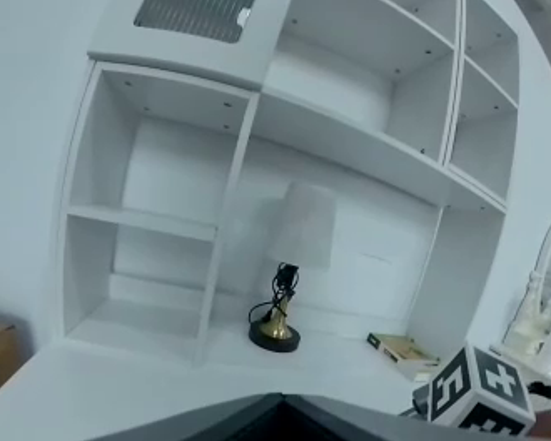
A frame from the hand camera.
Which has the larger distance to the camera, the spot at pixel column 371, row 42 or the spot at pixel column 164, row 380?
the spot at pixel column 371, row 42
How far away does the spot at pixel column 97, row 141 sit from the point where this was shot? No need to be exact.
41 centimeters
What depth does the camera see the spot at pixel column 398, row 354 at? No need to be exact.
61 centimeters
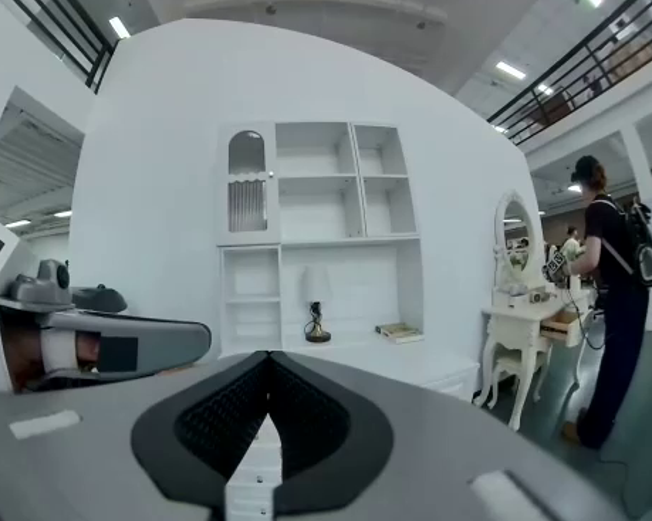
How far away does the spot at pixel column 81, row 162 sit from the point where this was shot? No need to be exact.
89 centimeters
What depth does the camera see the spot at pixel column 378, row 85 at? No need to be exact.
138 centimeters
